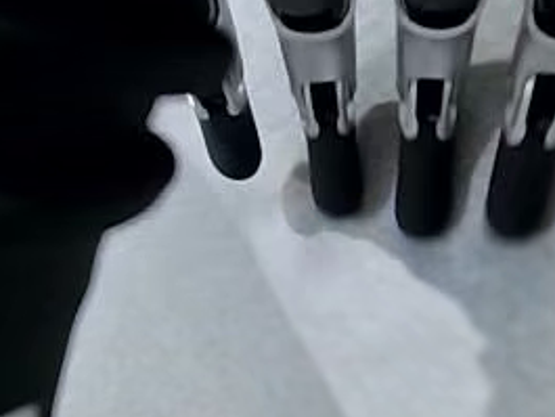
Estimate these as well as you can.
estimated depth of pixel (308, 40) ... 12.9 centimeters
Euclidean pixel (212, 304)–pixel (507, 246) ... 21.8 centimeters
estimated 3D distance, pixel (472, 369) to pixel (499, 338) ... 1.0 centimeters
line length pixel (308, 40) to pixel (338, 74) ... 1.1 centimeters
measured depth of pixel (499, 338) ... 14.4 centimeters
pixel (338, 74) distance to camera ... 13.6 centimeters
